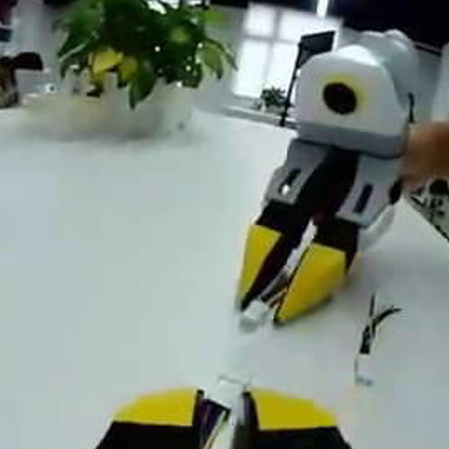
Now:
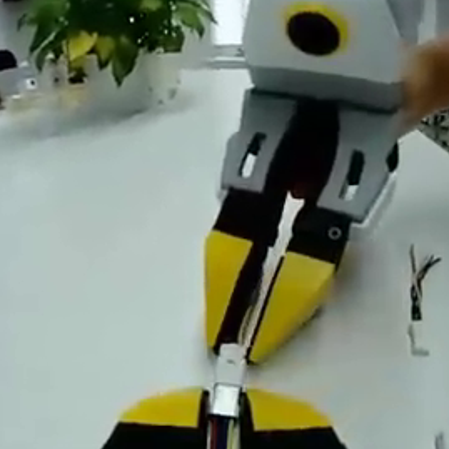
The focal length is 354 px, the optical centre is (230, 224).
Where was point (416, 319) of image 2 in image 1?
[364, 354]
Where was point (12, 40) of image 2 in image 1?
[42, 44]
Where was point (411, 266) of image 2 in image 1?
[369, 310]
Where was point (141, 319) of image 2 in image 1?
[104, 301]
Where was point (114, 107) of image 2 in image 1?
[124, 127]
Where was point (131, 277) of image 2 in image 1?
[104, 267]
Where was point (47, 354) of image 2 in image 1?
[11, 311]
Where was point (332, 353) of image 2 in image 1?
[276, 364]
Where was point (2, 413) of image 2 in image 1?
out of view
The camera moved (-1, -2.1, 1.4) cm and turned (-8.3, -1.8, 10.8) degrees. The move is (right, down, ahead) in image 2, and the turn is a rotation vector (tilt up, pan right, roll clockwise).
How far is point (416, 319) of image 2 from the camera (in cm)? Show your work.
Match in image 1: (364, 354)
Lens distortion: too large to triangulate
Depth by eye ≈ 15.9 cm
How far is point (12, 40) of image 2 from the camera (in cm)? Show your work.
Match in image 1: (42, 44)
Lens distortion: too large to triangulate
Depth by eye ≈ 439.9 cm
